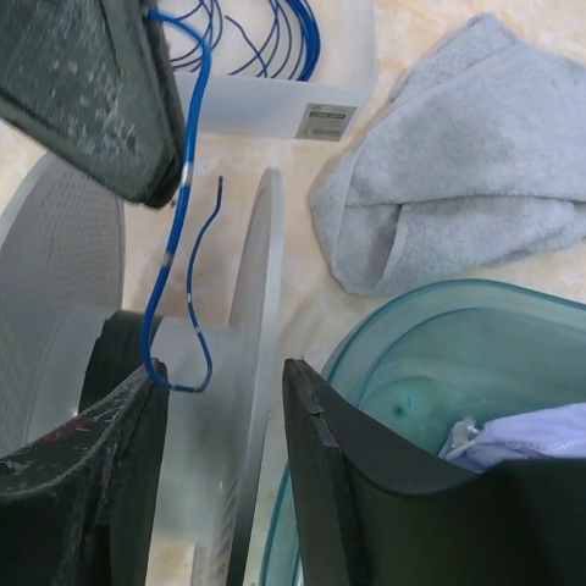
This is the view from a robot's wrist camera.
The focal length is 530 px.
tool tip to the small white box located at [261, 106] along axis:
20.7 cm.
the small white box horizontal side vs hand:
Right.
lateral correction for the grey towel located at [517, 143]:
16.5 cm right.
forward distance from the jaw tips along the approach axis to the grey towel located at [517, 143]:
18.5 cm.
